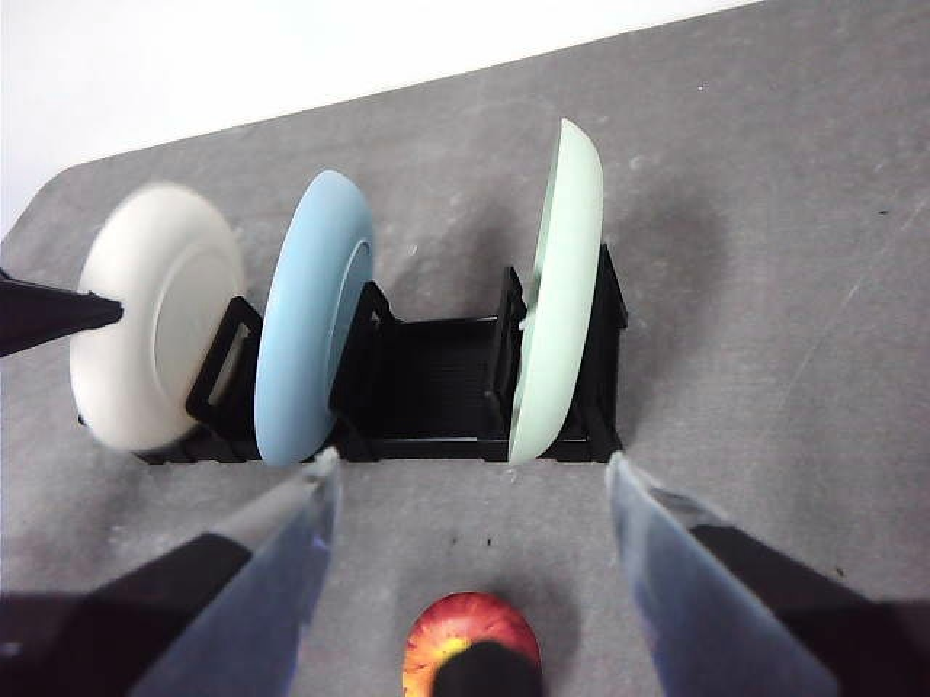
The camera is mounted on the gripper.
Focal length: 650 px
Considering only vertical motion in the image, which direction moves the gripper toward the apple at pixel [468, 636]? down
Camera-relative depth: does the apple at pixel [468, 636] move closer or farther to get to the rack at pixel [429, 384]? farther
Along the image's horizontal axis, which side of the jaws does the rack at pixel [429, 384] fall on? left
